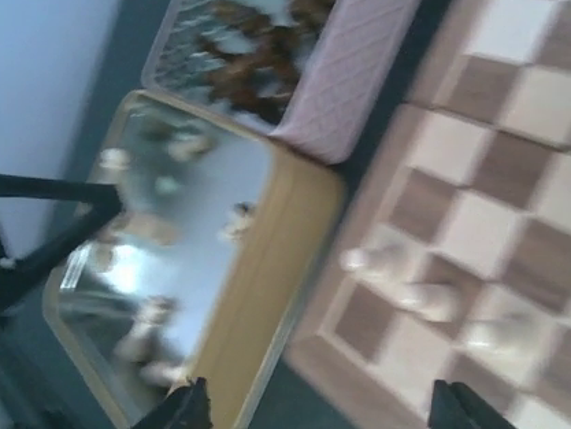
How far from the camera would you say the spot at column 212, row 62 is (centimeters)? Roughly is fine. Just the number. 43
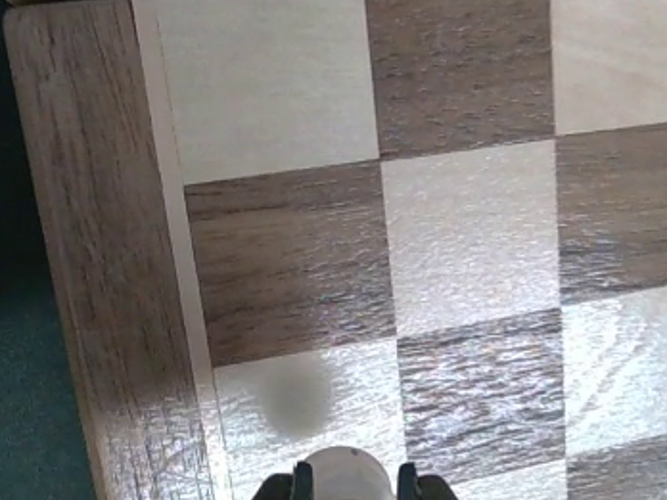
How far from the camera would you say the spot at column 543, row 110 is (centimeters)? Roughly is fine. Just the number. 12
